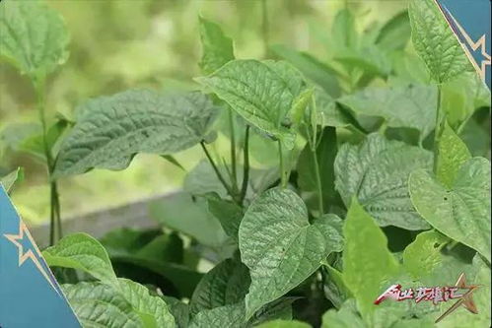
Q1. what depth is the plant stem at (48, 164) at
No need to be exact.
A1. 1.13 m

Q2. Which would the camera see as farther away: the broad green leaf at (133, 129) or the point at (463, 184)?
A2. the broad green leaf at (133, 129)

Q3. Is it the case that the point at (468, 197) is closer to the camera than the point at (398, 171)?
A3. yes

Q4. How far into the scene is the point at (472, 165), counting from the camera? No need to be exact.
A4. 0.91 m

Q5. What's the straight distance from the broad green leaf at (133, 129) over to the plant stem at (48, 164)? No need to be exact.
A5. 0.08 m

